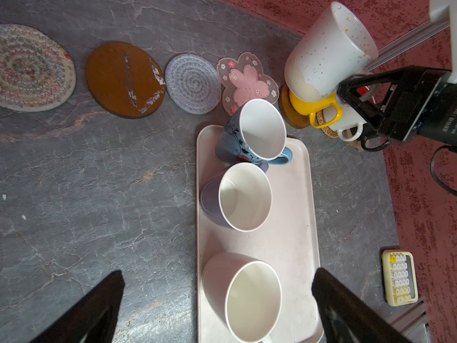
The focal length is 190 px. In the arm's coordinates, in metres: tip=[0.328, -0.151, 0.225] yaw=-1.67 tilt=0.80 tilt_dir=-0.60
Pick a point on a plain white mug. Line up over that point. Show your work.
Plain white mug: at (236, 197)
Spot straight below the gripper: (153, 236)
Error right in the picture ≈ 0.134 m
Error up in the picture ≈ 0.057 m
Picture right, in the arm's axes = (cos(yaw), sin(yaw)) = (cos(-1.67), sin(-1.67)) = (-0.099, -0.995)
Picture up, in the arm's axes = (-sin(yaw), cos(yaw)) = (0.995, -0.099)
Move = error right × picture right + error up × picture up = 0.134 × (-0.099, -0.995) + 0.057 × (0.995, -0.099) = (0.043, -0.139) m
New position = tip + move = (0.328, -0.151) + (0.043, -0.139) = (0.371, -0.290) m
Distance to move = √(0.043² + (-0.139)²) = 0.145 m
Already lined up (within 0.02 m)? 0.145 ≥ 0.02, so no
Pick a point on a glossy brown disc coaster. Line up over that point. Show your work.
Glossy brown disc coaster: at (124, 74)
Spot straight below the gripper: (153, 236)
Error right in the picture ≈ -0.059 m
Error up in the picture ≈ 0.220 m
Picture right, in the arm's axes = (cos(yaw), sin(yaw)) = (cos(-1.67), sin(-1.67)) = (-0.099, -0.995)
Picture up, in the arm's axes = (-sin(yaw), cos(yaw)) = (0.995, -0.099)
Move = error right × picture right + error up × picture up = -0.059 × (-0.099, -0.995) + 0.220 × (0.995, -0.099) = (0.225, 0.037) m
New position = tip + move = (0.328, -0.151) + (0.225, 0.037) = (0.553, -0.114) m
Distance to move = √(0.225² + 0.037²) = 0.228 m
Already lined up (within 0.02 m)? 0.228 ≥ 0.02, so no
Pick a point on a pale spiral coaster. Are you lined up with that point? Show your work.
Pale spiral coaster: at (19, 69)
Spot straight below the gripper: (153, 236)
Error right in the picture ≈ -0.174 m
Error up in the picture ≈ 0.194 m
Picture right, in the arm's axes = (cos(yaw), sin(yaw)) = (cos(-1.67), sin(-1.67)) = (-0.099, -0.995)
Picture up, in the arm's axes = (-sin(yaw), cos(yaw)) = (0.995, -0.099)
Move = error right × picture right + error up × picture up = -0.174 × (-0.099, -0.995) + 0.194 × (0.995, -0.099) = (0.210, 0.154) m
New position = tip + move = (0.328, -0.151) + (0.210, 0.154) = (0.538, 0.003) m
Distance to move = √(0.210² + 0.154²) = 0.260 m
Lined up (within 0.02 m)? 0.260 ≥ 0.02, so no
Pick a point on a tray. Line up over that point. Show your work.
Tray: at (282, 243)
Spot straight below the gripper: (153, 236)
Error right in the picture ≈ 0.245 m
Error up in the picture ≈ -0.026 m
Picture right, in the arm's axes = (cos(yaw), sin(yaw)) = (cos(-1.67), sin(-1.67)) = (-0.099, -0.995)
Picture up, in the arm's axes = (-sin(yaw), cos(yaw)) = (0.995, -0.099)
Move = error right × picture right + error up × picture up = 0.245 × (-0.099, -0.995) + (-0.026) × (0.995, -0.099) = (-0.050, -0.241) m
New position = tip + move = (0.328, -0.151) + (-0.050, -0.241) = (0.278, -0.392) m
Distance to move = √((-0.050)² + (-0.241)²) = 0.246 m
Already lined up (within 0.02 m)? 0.246 ≥ 0.02, so no
